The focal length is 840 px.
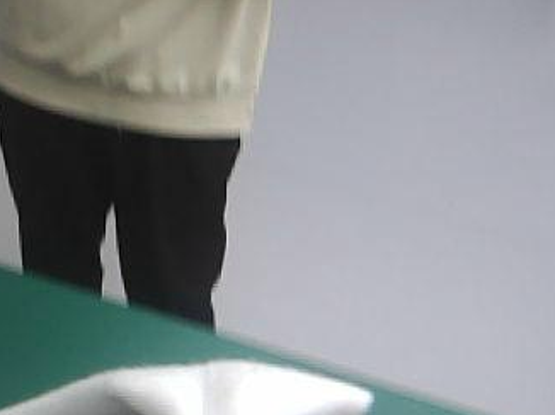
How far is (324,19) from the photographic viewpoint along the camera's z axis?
3.64 meters

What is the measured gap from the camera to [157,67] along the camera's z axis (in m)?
1.04

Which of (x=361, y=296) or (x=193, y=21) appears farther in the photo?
(x=361, y=296)

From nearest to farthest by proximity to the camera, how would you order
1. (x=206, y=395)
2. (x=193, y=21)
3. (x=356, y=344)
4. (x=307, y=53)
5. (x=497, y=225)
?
(x=206, y=395) < (x=193, y=21) < (x=356, y=344) < (x=497, y=225) < (x=307, y=53)

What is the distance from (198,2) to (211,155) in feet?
0.71

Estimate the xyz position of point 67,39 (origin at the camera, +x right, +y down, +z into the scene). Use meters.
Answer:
(-0.262, -0.209, 1.036)

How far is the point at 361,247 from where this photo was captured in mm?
2352

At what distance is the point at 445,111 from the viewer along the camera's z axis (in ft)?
10.45

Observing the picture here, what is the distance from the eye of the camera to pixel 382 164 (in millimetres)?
2753

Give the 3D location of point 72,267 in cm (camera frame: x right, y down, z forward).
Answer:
(-33.7, 9.9, 135.8)

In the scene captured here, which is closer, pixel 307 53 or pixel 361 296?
pixel 361 296

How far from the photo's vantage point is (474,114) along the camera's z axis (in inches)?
126.53

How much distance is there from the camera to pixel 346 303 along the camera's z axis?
2.14 meters

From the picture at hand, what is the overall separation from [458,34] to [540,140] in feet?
2.85

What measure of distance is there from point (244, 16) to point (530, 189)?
1.99 metres

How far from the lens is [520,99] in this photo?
3424 millimetres

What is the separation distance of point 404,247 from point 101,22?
1.53 m

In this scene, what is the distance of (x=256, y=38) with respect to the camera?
43.00 inches

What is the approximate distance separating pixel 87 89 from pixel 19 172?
23.3 cm

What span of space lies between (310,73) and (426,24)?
91.6cm

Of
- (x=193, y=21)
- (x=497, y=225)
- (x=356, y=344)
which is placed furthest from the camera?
(x=497, y=225)

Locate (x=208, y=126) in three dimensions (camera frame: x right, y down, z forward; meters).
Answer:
(-0.091, -0.106, 1.101)

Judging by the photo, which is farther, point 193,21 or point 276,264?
point 276,264
